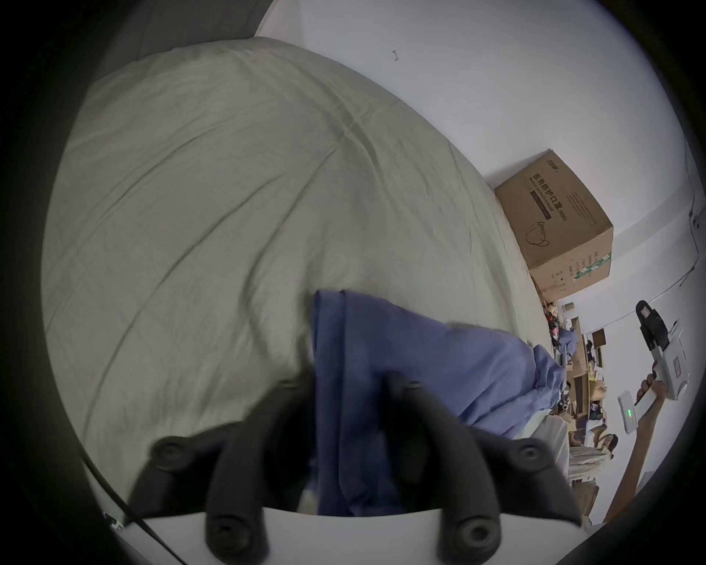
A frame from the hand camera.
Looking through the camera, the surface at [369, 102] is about 36.9 cm away.
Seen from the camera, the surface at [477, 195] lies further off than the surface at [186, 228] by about 43.9 cm.
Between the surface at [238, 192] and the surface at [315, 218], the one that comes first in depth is the surface at [238, 192].
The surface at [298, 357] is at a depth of 10.5 cm.
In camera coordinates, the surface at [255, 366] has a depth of 9.1 cm.
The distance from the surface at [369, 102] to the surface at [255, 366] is 55.1 cm.
